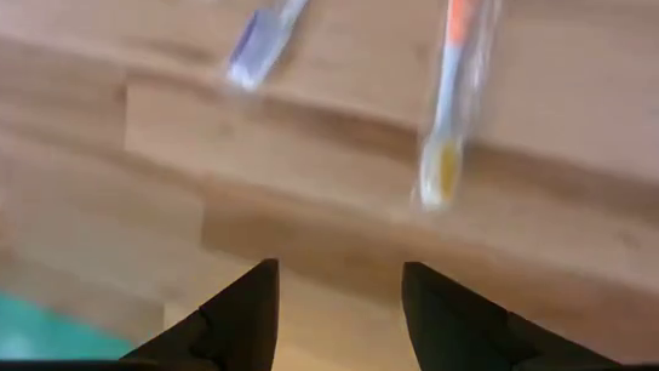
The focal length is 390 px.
Which way is the orange-handled brush located at (x=452, y=101) from the fingertips, left or right, and how far? Roughly is fine. Use a full sentence. Answer: The lateral shift required before the jaws line up with the orange-handled brush located at (x=452, y=101) is 5 centimetres right.
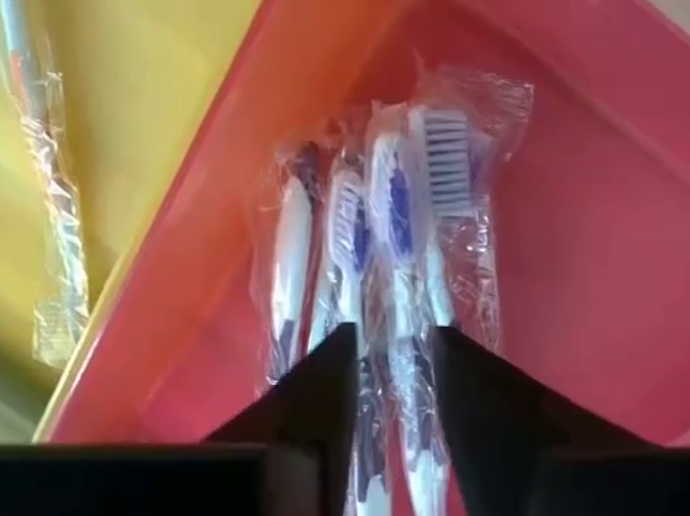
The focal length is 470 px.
Which way is the pink tray located at (x=652, y=248) from the fingertips, left or right, and how far? Roughly is fine. Use a full sentence. Answer: The lateral shift required before the jaws line up with the pink tray located at (x=652, y=248) is 8 centimetres right.
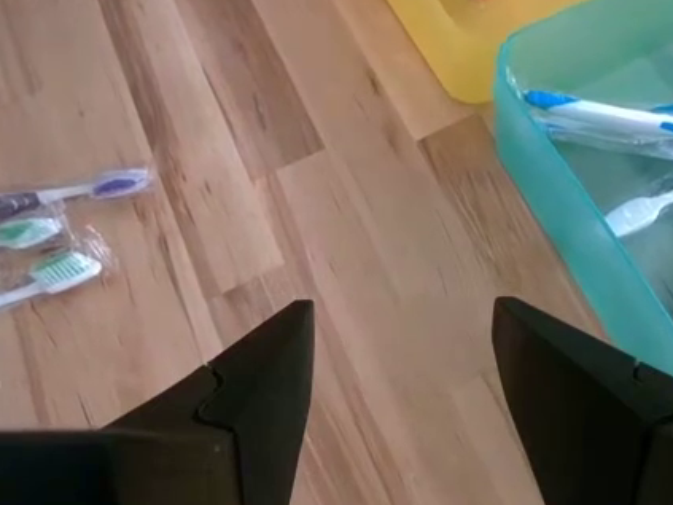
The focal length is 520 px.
Which way is the teal tray located at (x=592, y=244) from the fingertips, left or right, and how far? Roughly is fine. Use a full sentence. Answer: The lateral shift required before the jaws line up with the teal tray located at (x=592, y=244) is 8 centimetres right.
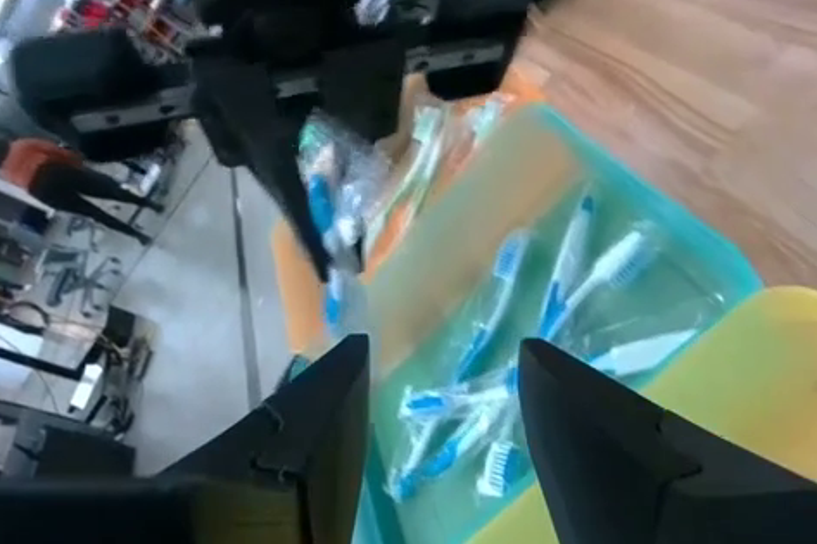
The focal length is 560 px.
Which way is the wrapped blue toothbrush located at (x=330, y=187) from the fingertips, left or right, and how far? Roughly is fine. Use a full sentence. Answer: The lateral shift required before the jaws line up with the wrapped blue toothbrush located at (x=330, y=187) is 4 centimetres left.
